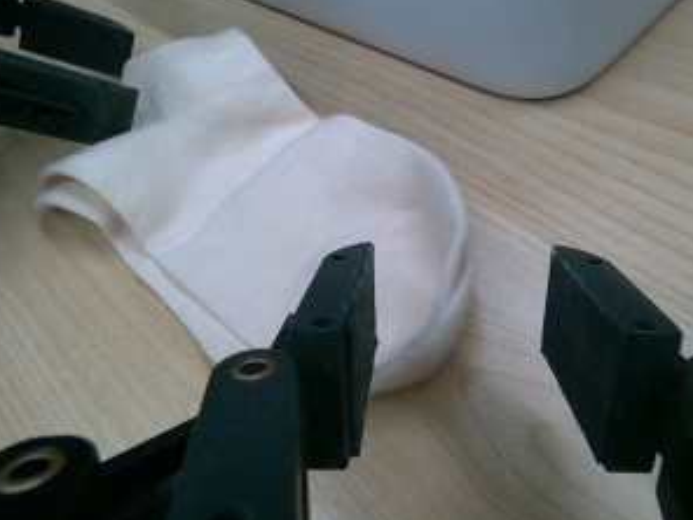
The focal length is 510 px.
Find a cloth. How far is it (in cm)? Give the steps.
Position in the image: (239, 186)
Endpoints: (190, 331), (357, 120)
Size in the image = √((357 - 190)² + (331 - 120)²) = 269 px
Real size ≈ 8.6 cm
Depth = focal length · real size / size in the image = 510 · 8.6 / 269 = 16.3 cm
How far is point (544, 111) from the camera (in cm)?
18.4
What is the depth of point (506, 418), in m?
0.124
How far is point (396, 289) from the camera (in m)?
0.134
